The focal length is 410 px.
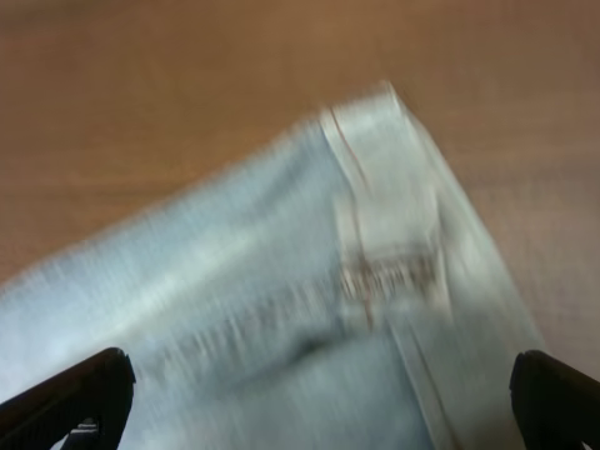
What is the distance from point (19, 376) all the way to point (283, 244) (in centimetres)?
17.3

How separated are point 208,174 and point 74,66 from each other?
0.17 m

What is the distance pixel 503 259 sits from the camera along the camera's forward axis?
150 mm

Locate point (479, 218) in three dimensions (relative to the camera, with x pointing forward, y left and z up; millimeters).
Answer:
(158, -72, 3)

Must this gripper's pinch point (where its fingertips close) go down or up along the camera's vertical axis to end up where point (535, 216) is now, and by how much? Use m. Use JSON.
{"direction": "up", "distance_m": 0.038}

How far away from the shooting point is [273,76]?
0.742 feet

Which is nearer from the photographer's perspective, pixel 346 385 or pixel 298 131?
pixel 346 385

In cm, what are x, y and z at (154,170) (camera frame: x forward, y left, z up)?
(24.1, 8.5, 3.2)

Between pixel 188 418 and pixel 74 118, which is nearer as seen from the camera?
pixel 188 418

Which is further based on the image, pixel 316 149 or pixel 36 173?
pixel 36 173

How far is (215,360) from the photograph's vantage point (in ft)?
0.61

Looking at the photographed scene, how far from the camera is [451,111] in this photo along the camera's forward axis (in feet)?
0.58

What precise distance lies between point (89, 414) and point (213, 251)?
127mm

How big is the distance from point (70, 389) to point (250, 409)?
0.365 ft

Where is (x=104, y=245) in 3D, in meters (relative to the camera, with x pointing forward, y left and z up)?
(0.239, 0.112, -0.012)

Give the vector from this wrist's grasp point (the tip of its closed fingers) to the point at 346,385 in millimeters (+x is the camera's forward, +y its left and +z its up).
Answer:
(65, -14, -29)

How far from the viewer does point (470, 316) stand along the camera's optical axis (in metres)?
0.15

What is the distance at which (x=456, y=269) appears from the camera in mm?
156

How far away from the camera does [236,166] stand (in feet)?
0.71

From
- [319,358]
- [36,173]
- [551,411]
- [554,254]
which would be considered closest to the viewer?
[551,411]

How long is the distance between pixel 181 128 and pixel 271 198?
8.2 cm

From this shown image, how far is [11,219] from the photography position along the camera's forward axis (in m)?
0.28

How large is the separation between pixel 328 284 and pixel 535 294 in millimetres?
81

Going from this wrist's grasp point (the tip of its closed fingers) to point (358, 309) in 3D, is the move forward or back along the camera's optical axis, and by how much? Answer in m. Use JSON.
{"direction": "forward", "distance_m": 0.072}

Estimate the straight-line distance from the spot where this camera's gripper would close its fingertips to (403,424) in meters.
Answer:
0.07

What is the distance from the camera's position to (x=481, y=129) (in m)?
0.17

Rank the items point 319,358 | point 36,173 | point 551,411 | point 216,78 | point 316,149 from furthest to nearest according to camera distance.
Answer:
point 36,173 > point 216,78 > point 316,149 > point 319,358 > point 551,411
